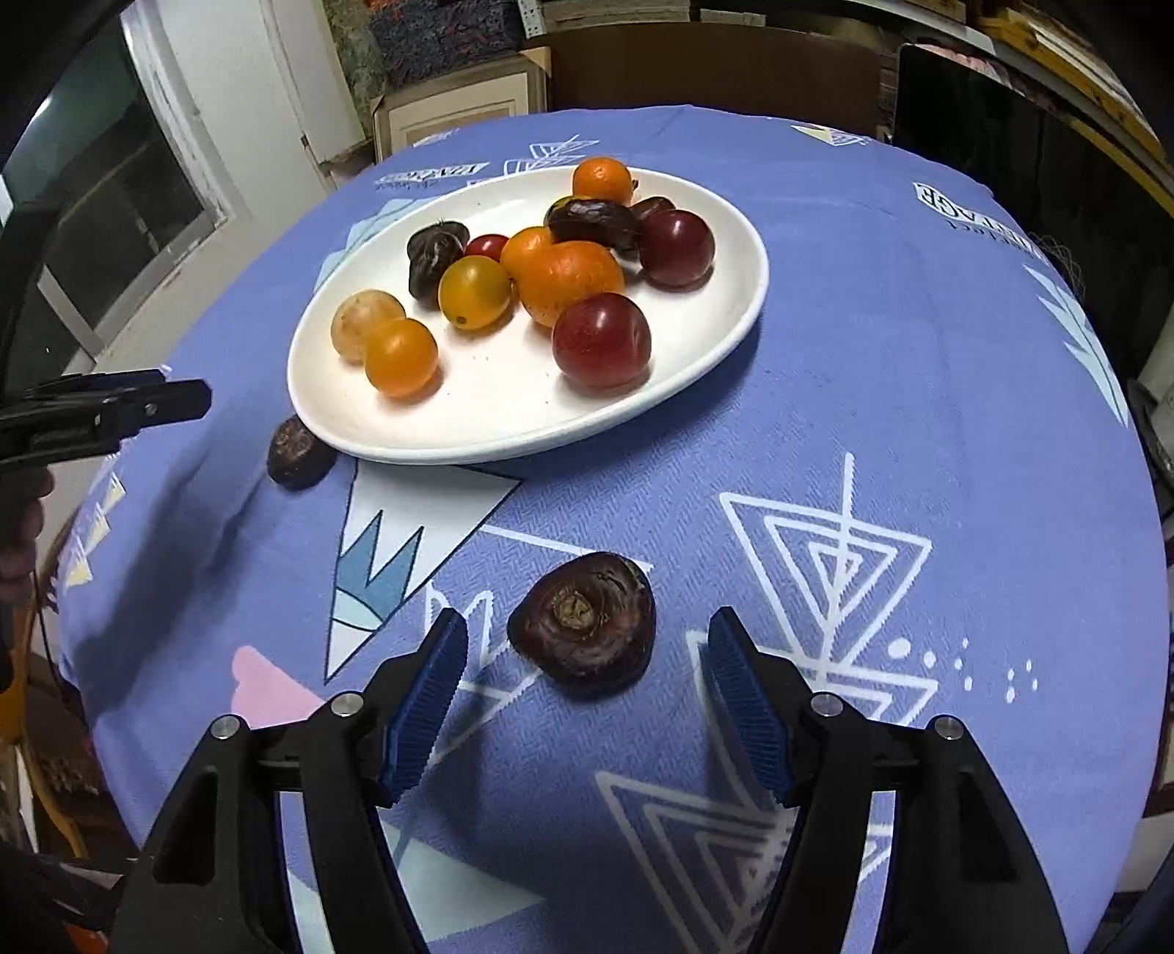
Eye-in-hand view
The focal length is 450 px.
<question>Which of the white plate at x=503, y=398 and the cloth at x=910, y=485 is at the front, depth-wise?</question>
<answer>cloth</answer>
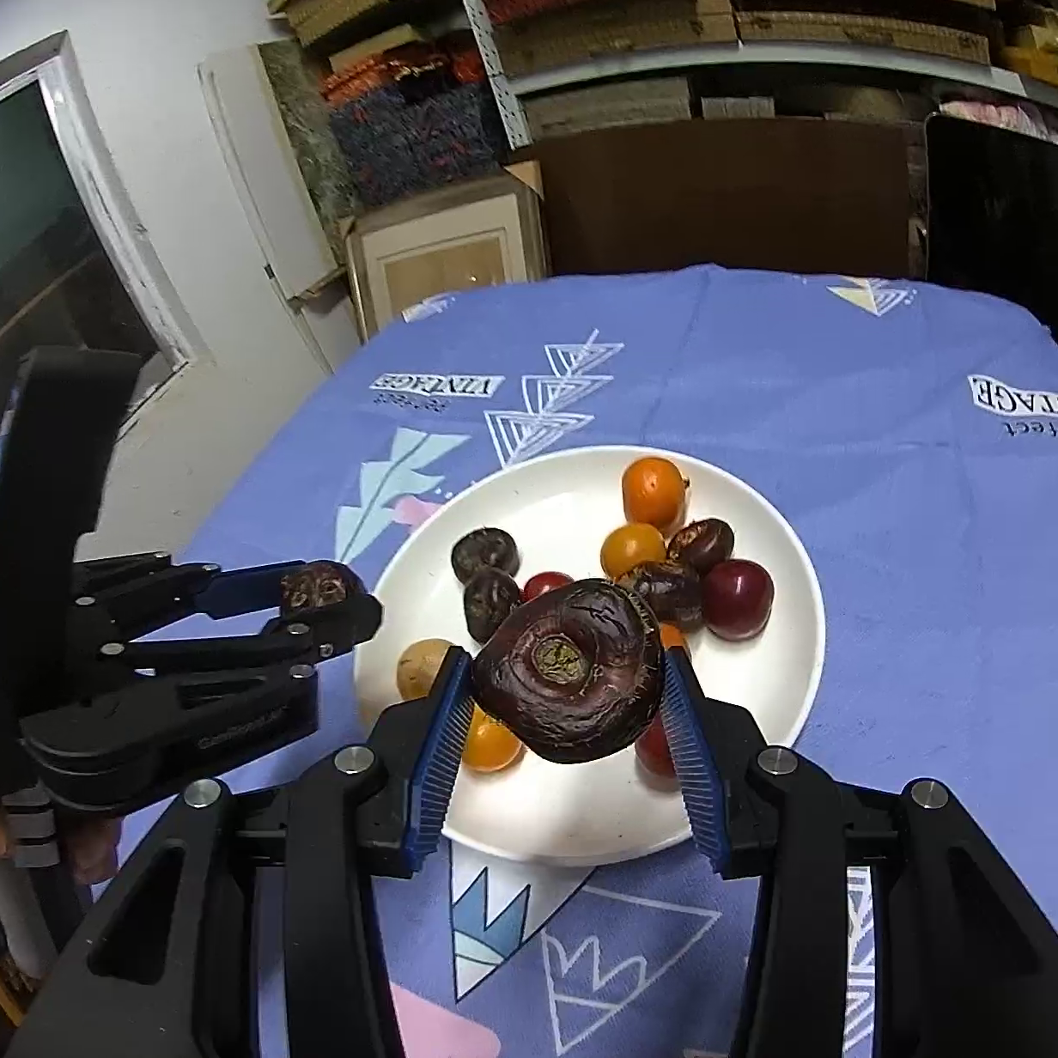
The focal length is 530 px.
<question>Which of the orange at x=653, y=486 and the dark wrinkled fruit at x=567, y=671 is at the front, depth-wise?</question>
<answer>dark wrinkled fruit</answer>
